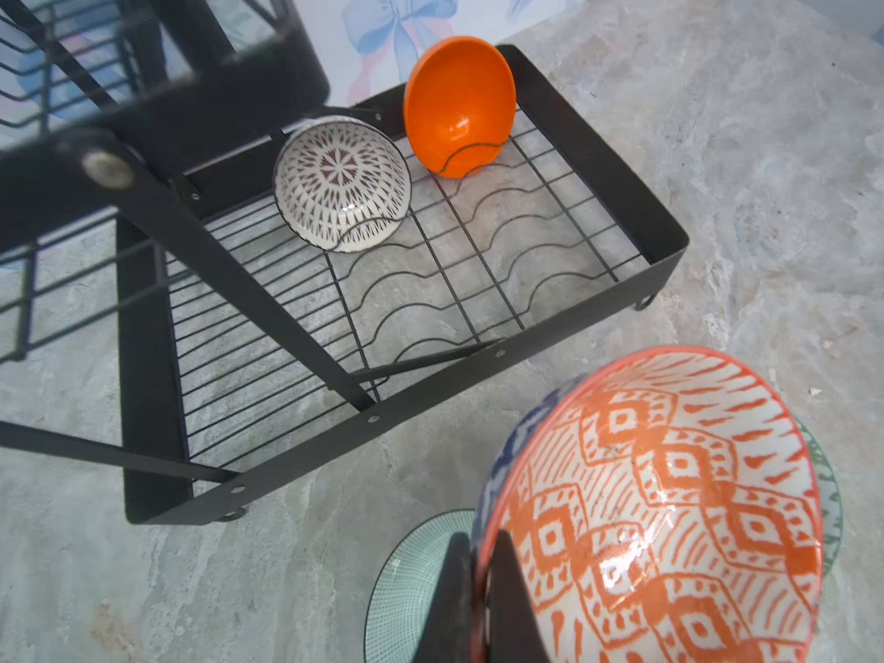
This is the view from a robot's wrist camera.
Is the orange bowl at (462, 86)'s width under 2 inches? no
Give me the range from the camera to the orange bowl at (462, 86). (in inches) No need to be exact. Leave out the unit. 14
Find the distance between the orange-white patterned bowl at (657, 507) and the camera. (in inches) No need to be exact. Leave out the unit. 6
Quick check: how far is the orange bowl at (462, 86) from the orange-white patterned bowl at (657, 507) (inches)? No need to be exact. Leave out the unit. 14
